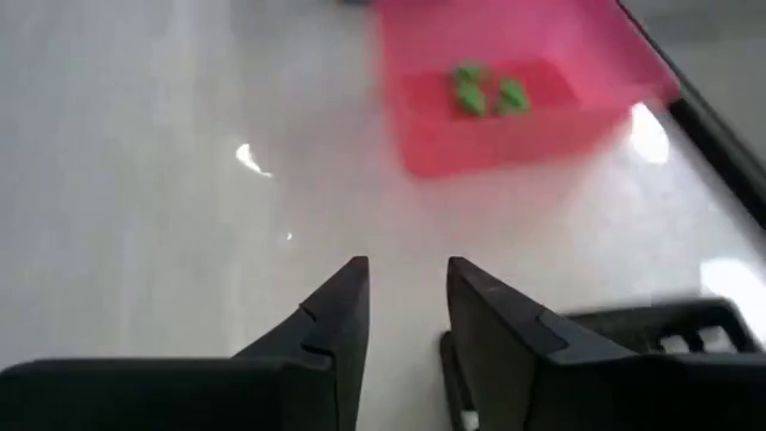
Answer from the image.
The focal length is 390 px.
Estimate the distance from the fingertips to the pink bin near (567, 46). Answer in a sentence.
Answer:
The Euclidean distance from the gripper fingertips to the pink bin is 29.5 cm.
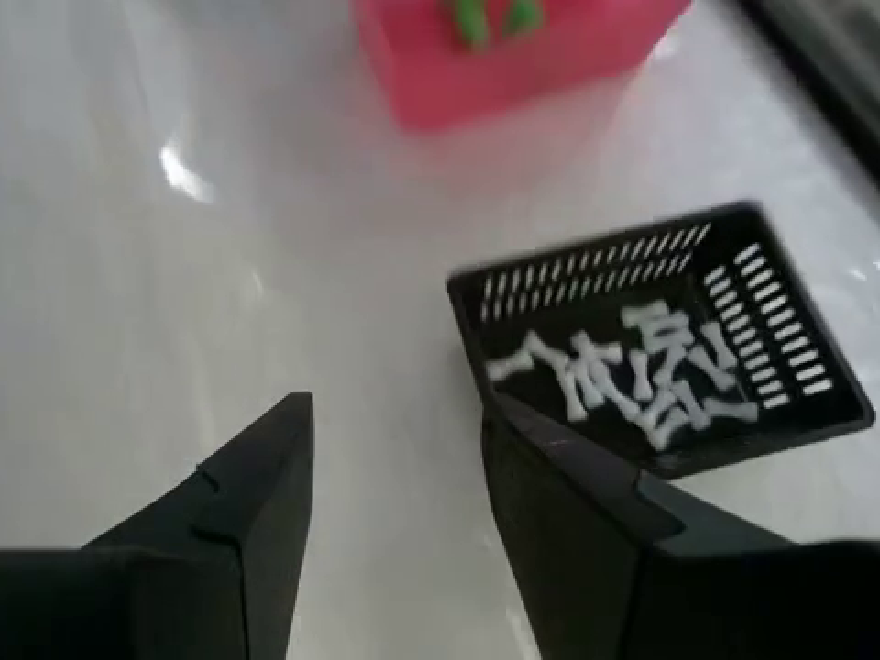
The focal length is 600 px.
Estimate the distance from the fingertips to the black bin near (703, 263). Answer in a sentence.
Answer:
The Euclidean distance from the gripper fingertips to the black bin near (703, 263) is 26.4 cm.
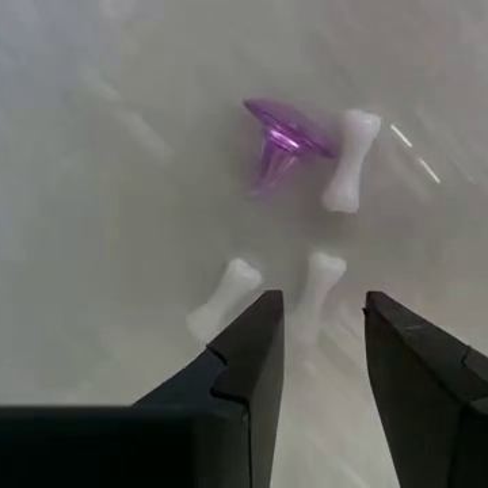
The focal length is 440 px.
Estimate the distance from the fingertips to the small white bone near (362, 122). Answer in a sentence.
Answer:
The Euclidean distance from the gripper fingertips to the small white bone near (362, 122) is 4.8 cm.
